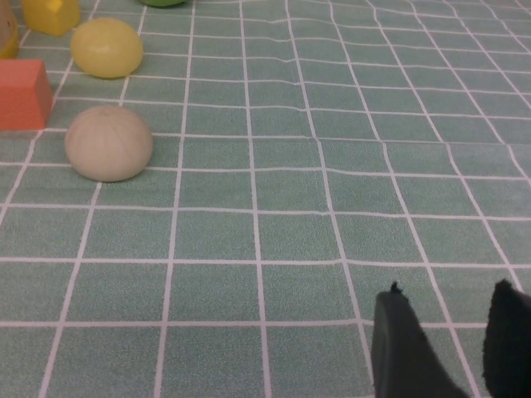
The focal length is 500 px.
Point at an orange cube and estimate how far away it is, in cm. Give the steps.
Location: (15, 87)
Edges: (15, 58), (15, 130)
Apparent size = 130 - 58 = 72 px
Real size: about 4.9 cm
Distance from the camera = focal length * real size / apparent size = 500 * 4.9 / 72 = 34.0 cm
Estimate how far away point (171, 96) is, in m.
0.398
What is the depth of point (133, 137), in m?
0.306
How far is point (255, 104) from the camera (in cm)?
39.5
